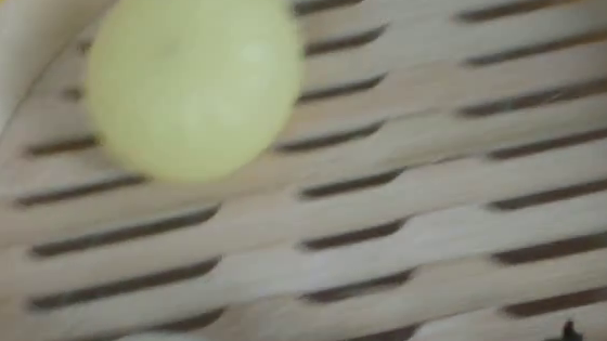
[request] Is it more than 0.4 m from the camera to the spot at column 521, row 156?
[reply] no
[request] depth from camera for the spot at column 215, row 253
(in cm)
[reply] Roughly 26.3 cm.
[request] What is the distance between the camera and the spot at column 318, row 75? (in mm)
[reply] It's 277 mm away.
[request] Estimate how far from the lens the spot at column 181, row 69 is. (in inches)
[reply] It's 9.7 in away.
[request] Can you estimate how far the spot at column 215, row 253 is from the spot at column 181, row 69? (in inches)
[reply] The distance is about 2.0 in.
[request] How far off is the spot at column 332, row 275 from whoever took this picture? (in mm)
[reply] It's roughly 256 mm from the lens.
